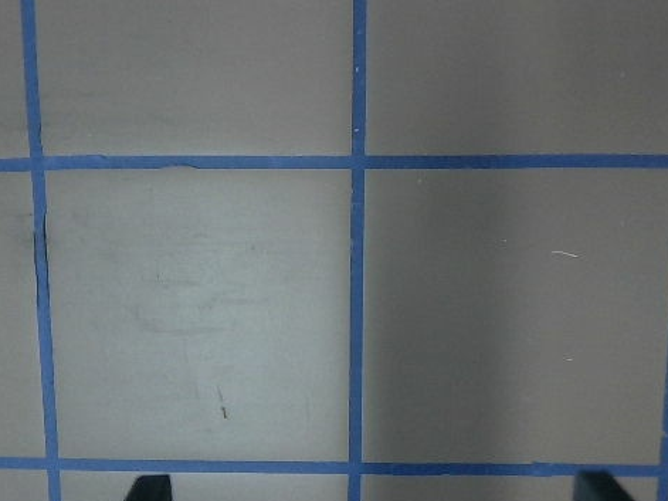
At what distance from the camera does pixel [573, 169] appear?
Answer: Roughly 19.1 in from the viewpoint.
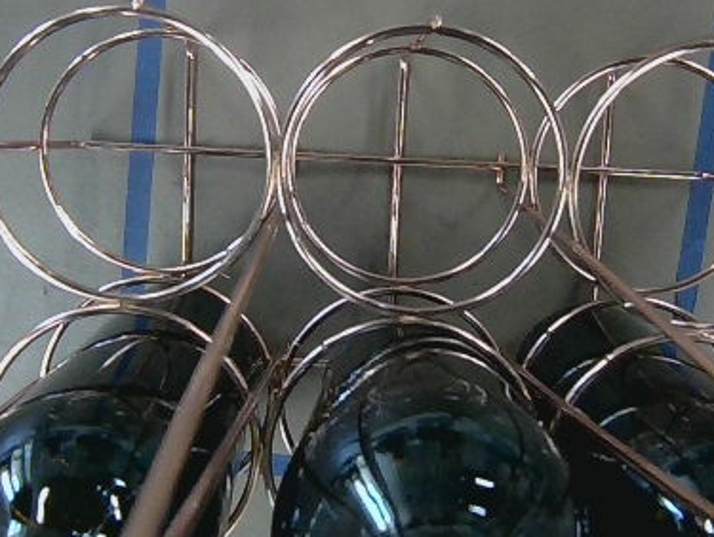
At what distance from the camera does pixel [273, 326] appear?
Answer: Roughly 15.0 in from the viewpoint.
